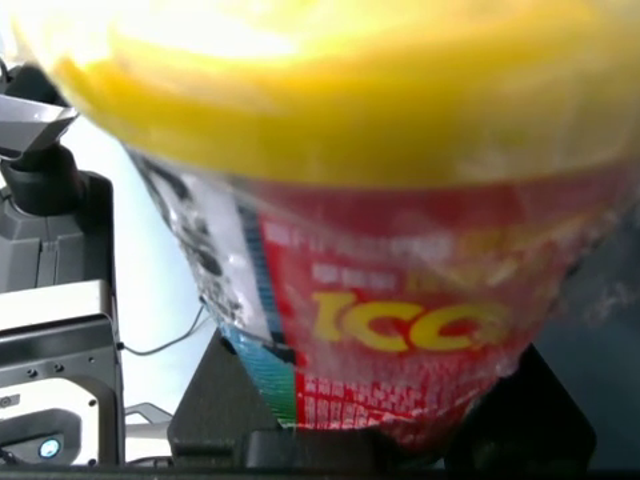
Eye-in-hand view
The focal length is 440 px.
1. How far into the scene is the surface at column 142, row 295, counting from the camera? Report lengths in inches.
57.9 in.
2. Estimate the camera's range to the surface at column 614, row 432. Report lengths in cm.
The surface at column 614, row 432 sits about 30.3 cm away.
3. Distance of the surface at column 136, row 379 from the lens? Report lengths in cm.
It's 128.5 cm away.
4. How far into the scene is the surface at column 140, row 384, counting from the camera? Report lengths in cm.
Its depth is about 127.6 cm.
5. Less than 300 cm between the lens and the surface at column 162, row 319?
yep
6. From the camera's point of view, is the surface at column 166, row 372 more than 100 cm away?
yep
